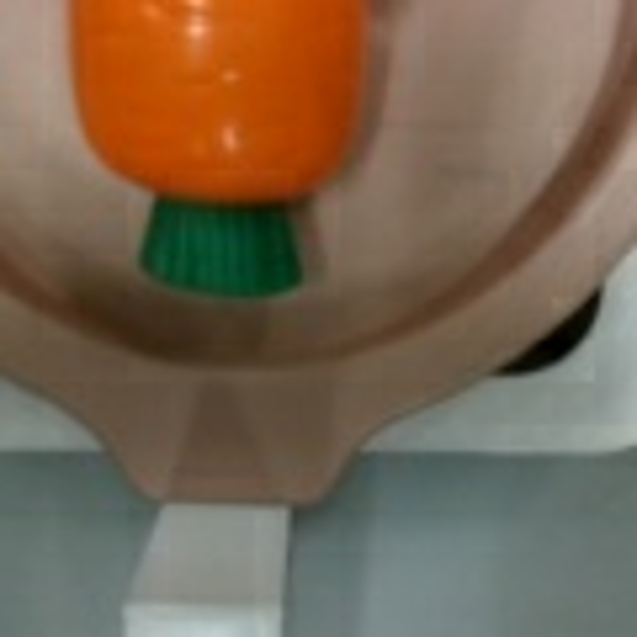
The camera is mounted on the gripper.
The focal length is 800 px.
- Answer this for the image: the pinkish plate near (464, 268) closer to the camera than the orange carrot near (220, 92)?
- no
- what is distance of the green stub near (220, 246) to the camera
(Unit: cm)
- about 10.1cm
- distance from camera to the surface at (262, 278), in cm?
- about 9.6cm
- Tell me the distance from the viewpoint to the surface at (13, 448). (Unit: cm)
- about 13.8cm
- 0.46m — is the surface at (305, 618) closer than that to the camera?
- yes
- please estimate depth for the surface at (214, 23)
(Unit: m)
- about 0.084m
